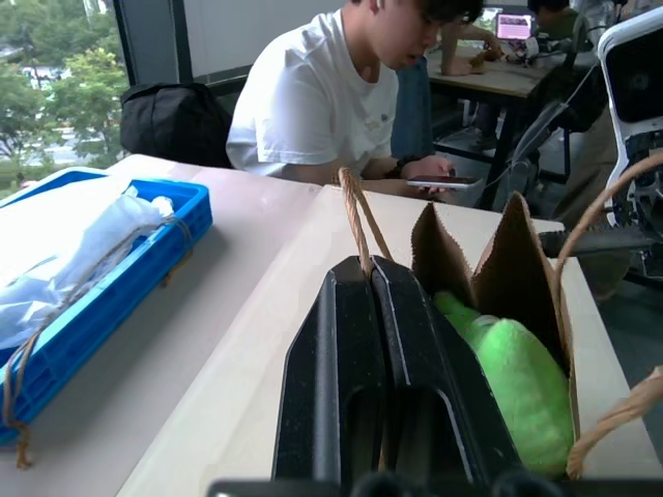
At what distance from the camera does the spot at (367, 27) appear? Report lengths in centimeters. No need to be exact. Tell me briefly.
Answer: From the viewpoint of this photo, the spot at (367, 27) is 77 centimeters away.
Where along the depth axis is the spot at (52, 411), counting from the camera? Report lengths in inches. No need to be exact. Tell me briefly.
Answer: In camera coordinates, the spot at (52, 411) has a depth of 12 inches.
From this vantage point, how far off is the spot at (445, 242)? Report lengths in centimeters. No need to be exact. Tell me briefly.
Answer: Looking through the camera, the spot at (445, 242) is about 13 centimeters away.
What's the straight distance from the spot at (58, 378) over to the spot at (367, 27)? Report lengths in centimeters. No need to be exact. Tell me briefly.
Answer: The distance separating the spot at (58, 378) and the spot at (367, 27) is roughly 75 centimeters.
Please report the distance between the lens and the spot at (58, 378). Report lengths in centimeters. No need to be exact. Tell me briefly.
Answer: From where the picture was taken, the spot at (58, 378) is about 32 centimeters away.
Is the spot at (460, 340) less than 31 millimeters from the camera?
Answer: no
